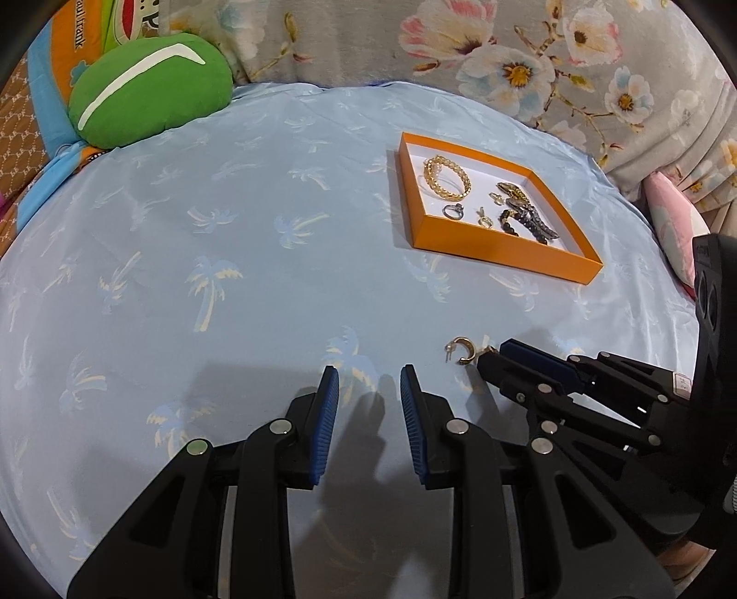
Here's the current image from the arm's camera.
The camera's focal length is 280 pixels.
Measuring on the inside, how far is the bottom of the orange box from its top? 3.1 centimeters
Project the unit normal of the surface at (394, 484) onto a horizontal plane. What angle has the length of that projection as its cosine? 90°
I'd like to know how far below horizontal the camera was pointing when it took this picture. 51°
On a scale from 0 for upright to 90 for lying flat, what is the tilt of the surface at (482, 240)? 0°
